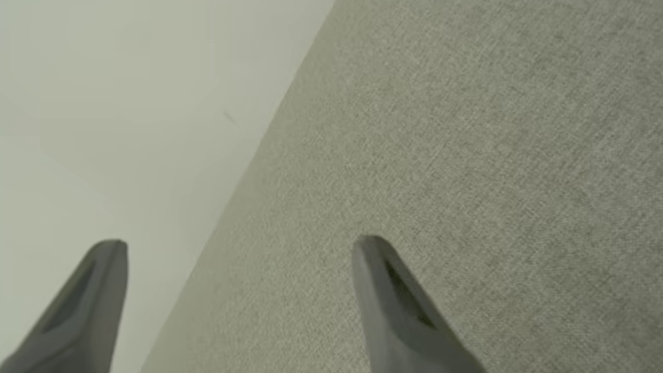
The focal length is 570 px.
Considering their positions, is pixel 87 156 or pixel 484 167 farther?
pixel 87 156

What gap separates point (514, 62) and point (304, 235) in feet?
0.454

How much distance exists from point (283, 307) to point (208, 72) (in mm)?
367

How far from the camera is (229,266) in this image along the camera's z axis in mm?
394

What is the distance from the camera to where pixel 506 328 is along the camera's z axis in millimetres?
181

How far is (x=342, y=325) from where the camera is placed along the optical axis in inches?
9.68

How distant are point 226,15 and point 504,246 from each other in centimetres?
45.7

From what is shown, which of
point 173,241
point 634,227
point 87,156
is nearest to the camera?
point 634,227

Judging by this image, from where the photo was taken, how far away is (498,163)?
205 mm

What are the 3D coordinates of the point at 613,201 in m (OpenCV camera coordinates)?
(0.078, 0.005, 0.167)

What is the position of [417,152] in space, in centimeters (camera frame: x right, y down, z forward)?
(3.6, -1.4, 24.6)

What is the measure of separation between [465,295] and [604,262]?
48 millimetres

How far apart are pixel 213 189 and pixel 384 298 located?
0.584 m

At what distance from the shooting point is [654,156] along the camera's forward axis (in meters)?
0.162

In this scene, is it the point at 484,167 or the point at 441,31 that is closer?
the point at 484,167

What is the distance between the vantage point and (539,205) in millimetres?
186

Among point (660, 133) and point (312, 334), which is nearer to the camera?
point (660, 133)

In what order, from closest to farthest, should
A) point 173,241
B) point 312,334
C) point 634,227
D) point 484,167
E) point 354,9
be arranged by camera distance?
1. point 634,227
2. point 484,167
3. point 312,334
4. point 354,9
5. point 173,241

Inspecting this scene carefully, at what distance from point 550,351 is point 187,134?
1.695 ft

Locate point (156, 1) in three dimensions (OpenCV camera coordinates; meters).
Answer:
(-0.173, -0.182, 0.552)

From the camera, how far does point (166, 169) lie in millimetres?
633

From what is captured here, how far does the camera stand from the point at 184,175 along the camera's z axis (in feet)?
2.103

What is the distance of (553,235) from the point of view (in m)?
0.179
